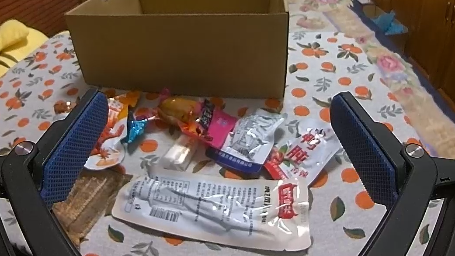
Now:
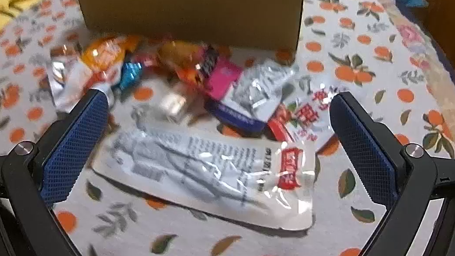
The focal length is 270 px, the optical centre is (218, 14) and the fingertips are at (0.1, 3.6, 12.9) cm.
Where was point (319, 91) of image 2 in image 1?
[307, 133]
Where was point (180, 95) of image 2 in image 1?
[184, 146]
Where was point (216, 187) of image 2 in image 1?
[226, 222]
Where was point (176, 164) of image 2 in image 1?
[189, 206]
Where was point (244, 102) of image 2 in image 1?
[241, 148]
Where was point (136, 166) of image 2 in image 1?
[153, 210]
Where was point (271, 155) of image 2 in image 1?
[270, 191]
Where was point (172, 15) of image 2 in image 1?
[168, 72]
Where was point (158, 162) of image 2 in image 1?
[172, 205]
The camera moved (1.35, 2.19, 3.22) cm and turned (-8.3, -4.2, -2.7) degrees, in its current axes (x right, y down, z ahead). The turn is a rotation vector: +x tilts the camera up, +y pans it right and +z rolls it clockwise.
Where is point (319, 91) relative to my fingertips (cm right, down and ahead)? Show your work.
Same point in image 1: (307, 133)
Lens distortion: too large to triangulate
Depth ~ 22.3 cm
Right of the camera ~ 9.0 cm
Down from the camera ~ 6.9 cm
From the fingertips = (right, down, depth) - fingertips = (9.0, 6.9, 22.3) - (0.1, 3.6, 12.9) = (8.9, 3.3, 9.4) cm
Between the fingers? no
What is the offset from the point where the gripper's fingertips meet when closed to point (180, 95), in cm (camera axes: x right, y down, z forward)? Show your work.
Same point in image 1: (184, 146)
Lens distortion: too large to triangulate
Depth ~ 23.7 cm
Right of the camera ~ -3.5 cm
Down from the camera ~ 7.5 cm
From the fingertips = (right, down, depth) - fingertips = (-3.5, 7.5, 23.7) - (0.1, 3.6, 12.9) = (-3.6, 3.9, 10.8) cm
Between the fingers? no
